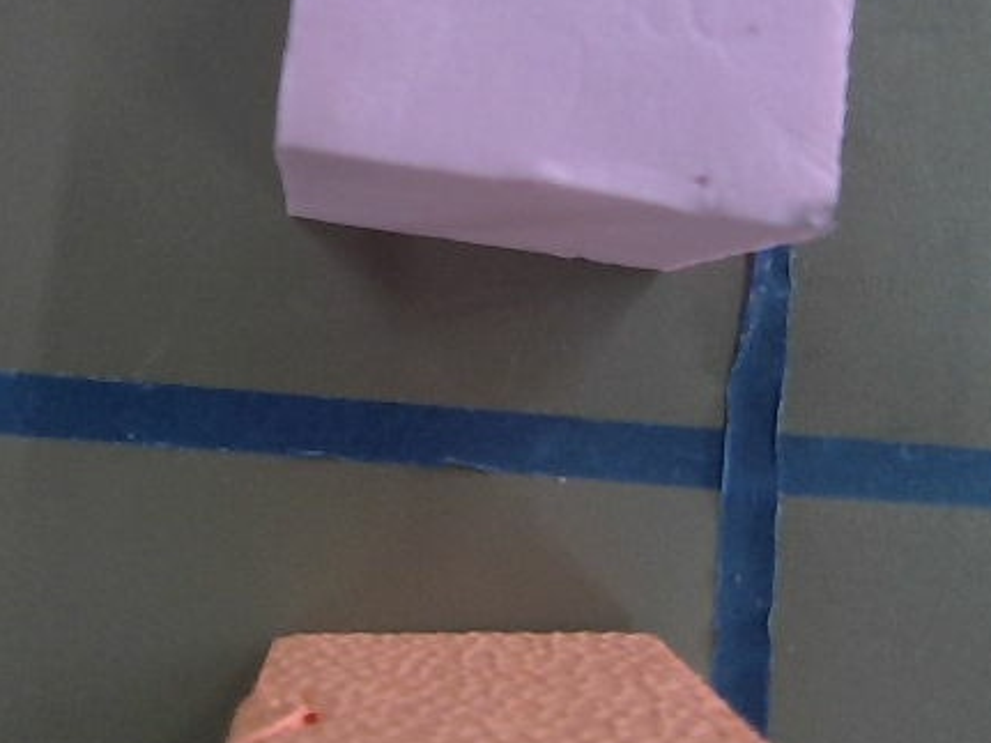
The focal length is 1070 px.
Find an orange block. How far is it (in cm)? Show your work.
Location: (357, 718)
Opposite edges: (235, 721), (741, 721)
Apparent span = 741 - 235 = 506 px
Physical span ≈ 5.9 cm
Depth = focal length * physical span / apparent span = 1070 * 5.9 / 506 = 12.5 cm
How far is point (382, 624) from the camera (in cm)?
16.6
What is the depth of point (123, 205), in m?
0.168
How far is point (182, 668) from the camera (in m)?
0.162
